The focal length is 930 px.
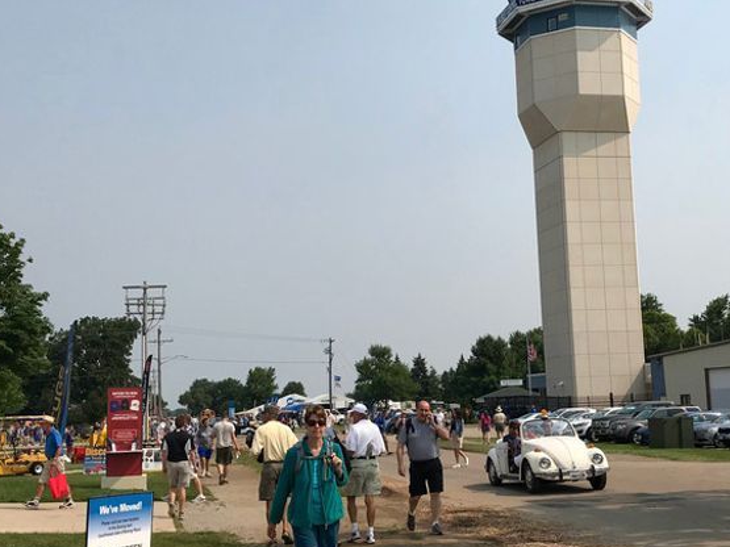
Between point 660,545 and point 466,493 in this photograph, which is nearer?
point 660,545

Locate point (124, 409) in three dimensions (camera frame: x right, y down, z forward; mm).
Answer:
(-7308, 4157, 28664)

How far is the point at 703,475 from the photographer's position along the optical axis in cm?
2072

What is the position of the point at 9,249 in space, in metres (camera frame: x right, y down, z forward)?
(-12.75, -0.87, 34.23)

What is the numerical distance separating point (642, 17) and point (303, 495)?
67.8 m

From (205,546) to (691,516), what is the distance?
6983 millimetres

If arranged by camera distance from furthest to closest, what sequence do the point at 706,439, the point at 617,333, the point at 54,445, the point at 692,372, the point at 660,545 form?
the point at 617,333, the point at 692,372, the point at 706,439, the point at 54,445, the point at 660,545

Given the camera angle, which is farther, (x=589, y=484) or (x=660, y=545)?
(x=589, y=484)

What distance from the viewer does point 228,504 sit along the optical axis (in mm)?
17776

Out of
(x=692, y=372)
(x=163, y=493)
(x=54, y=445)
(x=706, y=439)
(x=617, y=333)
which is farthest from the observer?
(x=617, y=333)

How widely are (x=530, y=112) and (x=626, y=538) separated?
57.7m

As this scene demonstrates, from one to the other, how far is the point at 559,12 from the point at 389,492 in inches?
2116

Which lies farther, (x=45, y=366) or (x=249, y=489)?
(x=45, y=366)

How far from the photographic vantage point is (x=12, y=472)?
90.9 ft

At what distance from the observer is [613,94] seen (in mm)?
64400

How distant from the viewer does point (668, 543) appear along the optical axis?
10819mm

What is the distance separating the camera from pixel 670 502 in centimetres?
1512

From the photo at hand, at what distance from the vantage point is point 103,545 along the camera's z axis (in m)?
7.44

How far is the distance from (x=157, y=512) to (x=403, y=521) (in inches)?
178

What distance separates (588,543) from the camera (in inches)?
437

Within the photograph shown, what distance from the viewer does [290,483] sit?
7.43 meters

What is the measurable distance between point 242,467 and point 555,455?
50.0ft

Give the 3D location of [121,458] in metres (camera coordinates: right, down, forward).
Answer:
(-5.34, 4.08, 20.70)
